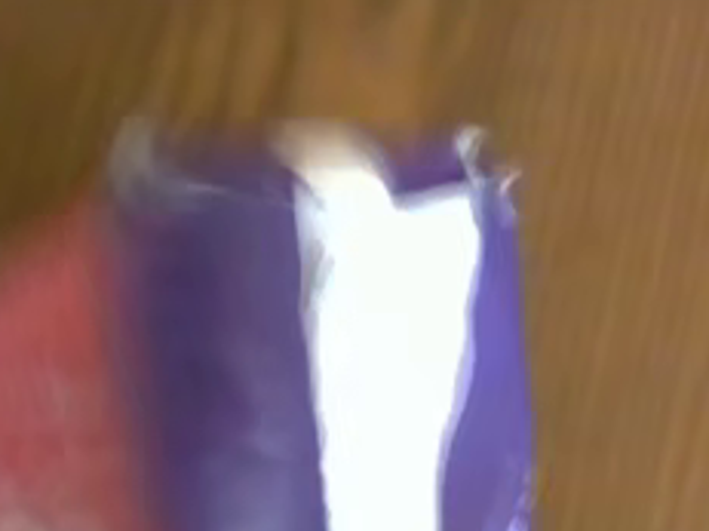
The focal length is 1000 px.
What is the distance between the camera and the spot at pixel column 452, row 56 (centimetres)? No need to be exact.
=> 26 cm
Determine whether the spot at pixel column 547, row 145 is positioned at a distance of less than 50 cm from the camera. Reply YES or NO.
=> YES
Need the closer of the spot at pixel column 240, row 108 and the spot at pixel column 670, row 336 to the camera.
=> The spot at pixel column 670, row 336
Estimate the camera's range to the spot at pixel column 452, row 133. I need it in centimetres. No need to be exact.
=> 25 cm
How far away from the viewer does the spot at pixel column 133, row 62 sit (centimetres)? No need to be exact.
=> 28 cm
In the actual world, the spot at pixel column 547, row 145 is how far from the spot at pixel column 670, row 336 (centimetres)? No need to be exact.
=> 5 cm
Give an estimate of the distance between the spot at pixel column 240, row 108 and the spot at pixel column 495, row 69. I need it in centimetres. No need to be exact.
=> 6 cm
